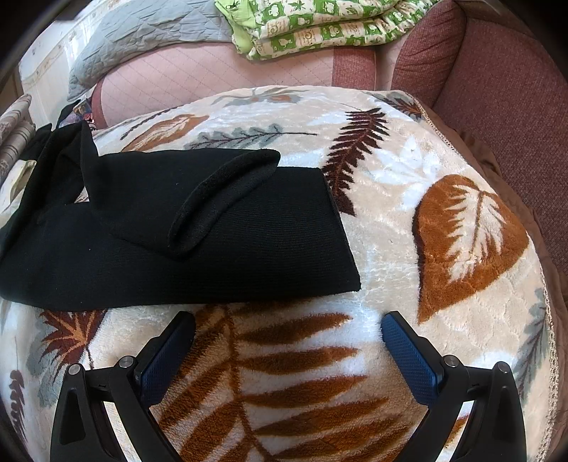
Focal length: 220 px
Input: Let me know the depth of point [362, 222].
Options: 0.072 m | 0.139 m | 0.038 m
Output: 0.139 m
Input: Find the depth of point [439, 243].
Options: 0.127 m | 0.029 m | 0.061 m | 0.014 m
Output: 0.127 m
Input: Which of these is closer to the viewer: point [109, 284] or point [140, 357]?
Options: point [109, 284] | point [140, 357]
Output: point [140, 357]
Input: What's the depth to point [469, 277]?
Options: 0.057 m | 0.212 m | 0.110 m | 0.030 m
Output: 0.110 m
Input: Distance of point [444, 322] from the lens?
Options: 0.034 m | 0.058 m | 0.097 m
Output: 0.097 m
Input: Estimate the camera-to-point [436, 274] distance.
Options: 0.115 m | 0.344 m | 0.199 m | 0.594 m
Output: 0.115 m
